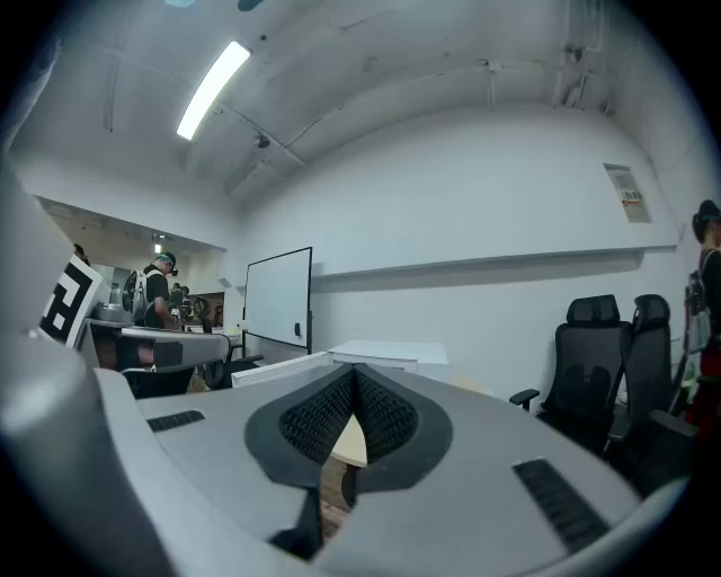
The camera is separated from the microwave seen at [383, 355] by 0.6 meters.
Checking the point at [336, 187] against the point at [381, 344], the one with less depth is the point at [381, 344].
By my estimate, the point at [251, 177] is 2.1 meters from the camera.
